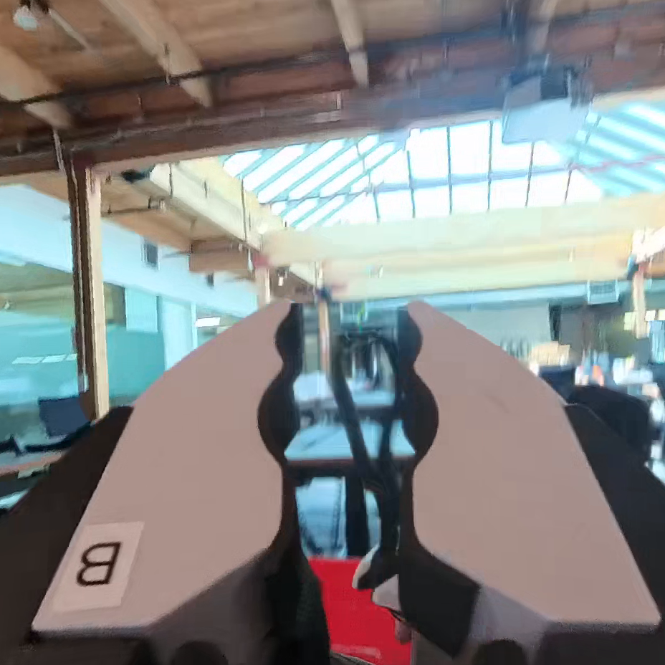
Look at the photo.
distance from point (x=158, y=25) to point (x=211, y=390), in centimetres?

436.8 centimetres.

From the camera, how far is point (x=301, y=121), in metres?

4.656 metres.

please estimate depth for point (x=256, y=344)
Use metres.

0.109 metres.

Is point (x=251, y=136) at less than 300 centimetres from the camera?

No.

